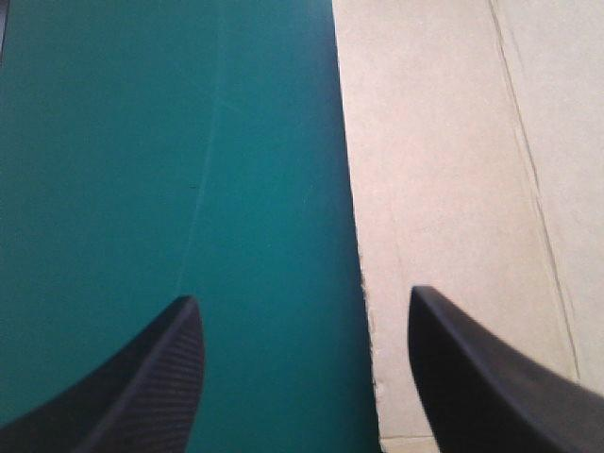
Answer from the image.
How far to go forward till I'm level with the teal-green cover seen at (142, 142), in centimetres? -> 22.7 cm
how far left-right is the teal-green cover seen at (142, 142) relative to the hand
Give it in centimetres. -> left: 11.0 cm
